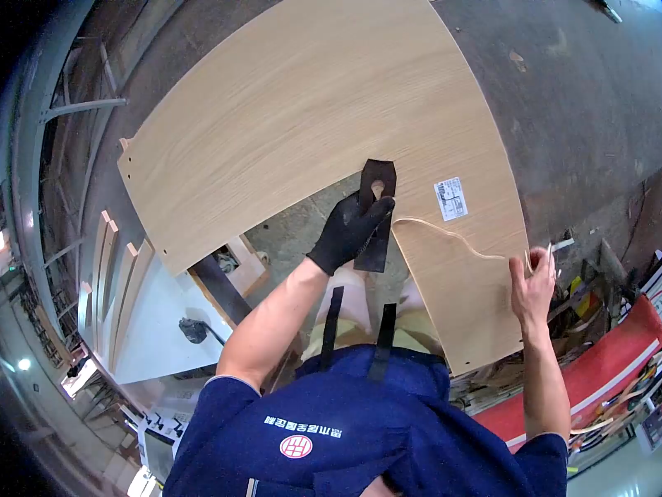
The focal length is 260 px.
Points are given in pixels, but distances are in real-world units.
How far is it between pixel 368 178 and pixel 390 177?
0.106 ft

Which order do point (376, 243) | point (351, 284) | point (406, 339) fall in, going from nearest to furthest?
point (376, 243)
point (406, 339)
point (351, 284)

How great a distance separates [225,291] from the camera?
593 millimetres

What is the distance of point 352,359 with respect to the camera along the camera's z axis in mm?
482

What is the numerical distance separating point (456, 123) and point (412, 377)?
45.4 cm

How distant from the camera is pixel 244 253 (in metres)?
1.108

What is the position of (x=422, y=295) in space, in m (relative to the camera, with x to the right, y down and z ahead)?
(0.154, 0.081, 0.407)

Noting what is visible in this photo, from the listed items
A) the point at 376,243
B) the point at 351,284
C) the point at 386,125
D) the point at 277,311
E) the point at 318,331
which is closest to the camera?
the point at 386,125

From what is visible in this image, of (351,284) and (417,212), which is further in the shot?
(351,284)

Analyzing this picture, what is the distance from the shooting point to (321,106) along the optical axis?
0.323m

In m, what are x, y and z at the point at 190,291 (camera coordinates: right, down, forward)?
(-0.338, 0.101, 0.536)

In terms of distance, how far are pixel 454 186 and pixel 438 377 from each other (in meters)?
0.384

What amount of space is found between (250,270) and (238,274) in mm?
60

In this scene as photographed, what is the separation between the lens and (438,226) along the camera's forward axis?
36.0 centimetres

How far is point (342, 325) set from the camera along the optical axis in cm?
60.8

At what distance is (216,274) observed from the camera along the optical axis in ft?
1.907

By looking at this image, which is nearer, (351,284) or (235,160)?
(235,160)

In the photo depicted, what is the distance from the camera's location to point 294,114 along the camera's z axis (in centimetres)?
33.4

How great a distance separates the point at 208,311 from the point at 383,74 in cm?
59.2

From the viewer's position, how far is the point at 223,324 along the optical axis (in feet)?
1.807

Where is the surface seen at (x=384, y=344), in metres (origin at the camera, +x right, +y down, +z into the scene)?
(0.115, 0.213, 0.526)

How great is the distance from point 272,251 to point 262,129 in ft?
3.543

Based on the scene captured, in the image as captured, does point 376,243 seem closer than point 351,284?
Yes
